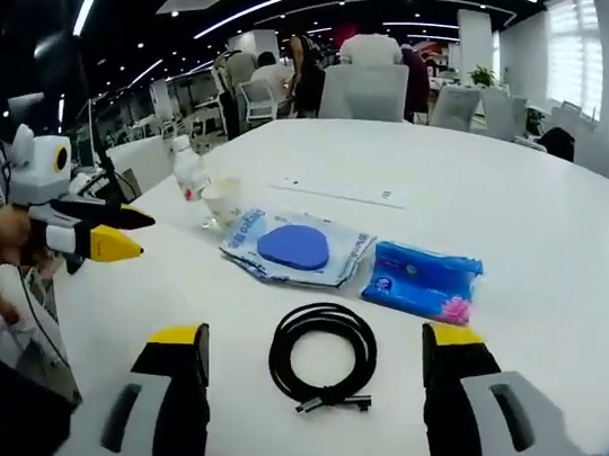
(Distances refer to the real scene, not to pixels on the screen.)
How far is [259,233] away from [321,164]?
0.976 ft

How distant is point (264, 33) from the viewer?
423.6 cm

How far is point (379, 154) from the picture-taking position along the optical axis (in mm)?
606

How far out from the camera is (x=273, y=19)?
13.151 feet

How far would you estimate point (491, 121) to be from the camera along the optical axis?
1.224 m

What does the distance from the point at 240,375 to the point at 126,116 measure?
6.340 m

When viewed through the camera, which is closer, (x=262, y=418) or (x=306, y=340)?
(x=262, y=418)

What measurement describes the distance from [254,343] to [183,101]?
601.0 centimetres

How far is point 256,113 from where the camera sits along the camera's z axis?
8.755 feet

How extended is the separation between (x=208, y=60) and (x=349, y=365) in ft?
21.077

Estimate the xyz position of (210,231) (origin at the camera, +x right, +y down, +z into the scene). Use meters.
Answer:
(-0.181, 0.007, 0.435)

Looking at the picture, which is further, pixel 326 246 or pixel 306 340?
pixel 326 246

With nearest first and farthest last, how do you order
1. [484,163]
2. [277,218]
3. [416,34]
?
[277,218]
[484,163]
[416,34]

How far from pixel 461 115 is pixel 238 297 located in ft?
6.013

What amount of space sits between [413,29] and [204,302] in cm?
633.5

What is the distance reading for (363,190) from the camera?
46.7 cm

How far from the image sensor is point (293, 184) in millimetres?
531

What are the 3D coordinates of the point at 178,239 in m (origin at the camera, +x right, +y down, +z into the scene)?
(-0.252, 0.024, 0.432)

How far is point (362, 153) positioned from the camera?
24.52 inches

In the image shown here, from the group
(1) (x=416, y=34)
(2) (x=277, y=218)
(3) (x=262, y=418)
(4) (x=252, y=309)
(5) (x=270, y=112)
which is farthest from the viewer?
(1) (x=416, y=34)

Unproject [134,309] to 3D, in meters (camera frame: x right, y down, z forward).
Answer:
(-0.275, 0.133, 0.299)

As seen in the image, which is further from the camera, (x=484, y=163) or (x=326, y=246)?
(x=484, y=163)

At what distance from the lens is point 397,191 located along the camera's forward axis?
17.63 inches
